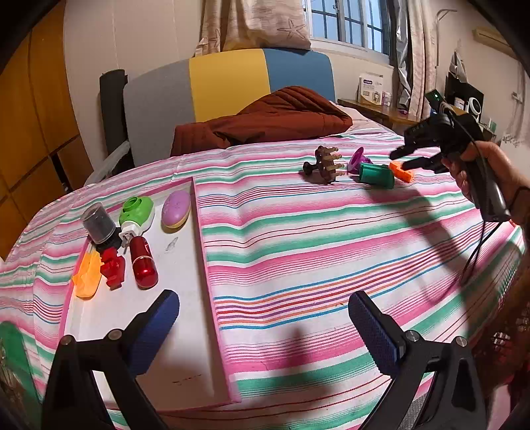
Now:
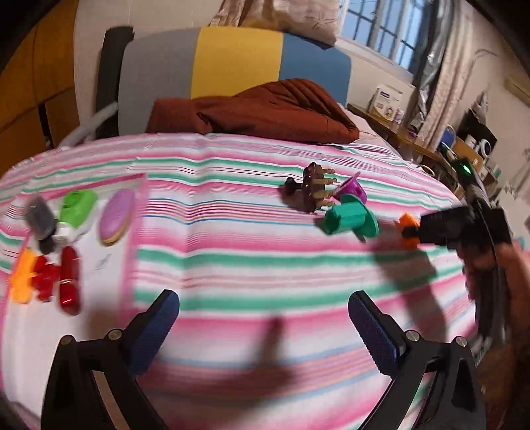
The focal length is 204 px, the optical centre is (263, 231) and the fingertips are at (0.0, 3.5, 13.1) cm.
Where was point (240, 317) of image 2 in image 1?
[296, 253]
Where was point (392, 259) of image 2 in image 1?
[400, 205]
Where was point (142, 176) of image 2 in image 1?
[190, 180]
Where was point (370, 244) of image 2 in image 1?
[380, 198]
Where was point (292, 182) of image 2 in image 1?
[308, 165]
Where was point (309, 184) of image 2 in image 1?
[322, 161]
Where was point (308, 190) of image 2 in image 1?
[322, 165]
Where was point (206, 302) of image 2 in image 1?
[268, 250]
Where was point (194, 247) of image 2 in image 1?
[247, 220]
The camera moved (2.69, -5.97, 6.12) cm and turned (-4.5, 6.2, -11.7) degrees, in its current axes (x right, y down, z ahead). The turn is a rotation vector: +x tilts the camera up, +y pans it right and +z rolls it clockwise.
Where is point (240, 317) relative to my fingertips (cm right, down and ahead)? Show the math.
Same point in image 1: (296, 253)
Lens distortion: too large to triangulate
Estimated depth ~ 15.8 cm
Right of the camera ~ -1.9 cm
Down from the camera ~ 7.1 cm
From the fingertips = (right, down, depth) - fingertips = (-1.9, 7.1, 15.8) - (0.0, 3.5, 13.1) = (-1.9, 3.6, 2.7) cm
Between the fingers? no
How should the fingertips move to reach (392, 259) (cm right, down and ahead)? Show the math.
Same point in image 1: (400, 205)
Lens distortion: too large to triangulate
Estimated depth ~ 23.7 cm
Right of the camera ~ 17.8 cm
Down from the camera ~ 3.8 cm
From the fingertips = (right, down, depth) - fingertips = (17.8, 3.8, 23.7) - (0.0, 3.5, 13.1) = (17.8, 0.3, 10.6) cm
Between the fingers? no
